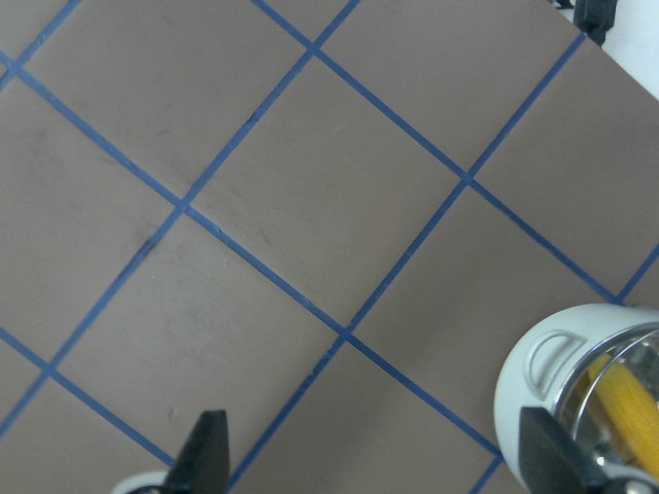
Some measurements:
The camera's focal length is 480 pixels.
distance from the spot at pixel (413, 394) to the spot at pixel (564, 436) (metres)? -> The actual distance between the spot at pixel (413, 394) and the spot at pixel (564, 436) is close to 0.461 m.
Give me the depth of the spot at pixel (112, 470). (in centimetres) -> The spot at pixel (112, 470) has a depth from the camera of 53.9 cm.
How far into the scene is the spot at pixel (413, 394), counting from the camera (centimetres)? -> The spot at pixel (413, 394) has a depth from the camera of 56.6 cm.
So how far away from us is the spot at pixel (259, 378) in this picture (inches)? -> From where the picture was taken, the spot at pixel (259, 378) is about 21.8 in away.
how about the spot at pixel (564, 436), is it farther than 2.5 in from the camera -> Yes.
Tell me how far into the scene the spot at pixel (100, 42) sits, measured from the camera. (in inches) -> Relative to the camera, the spot at pixel (100, 42) sits at a depth of 21.3 in.
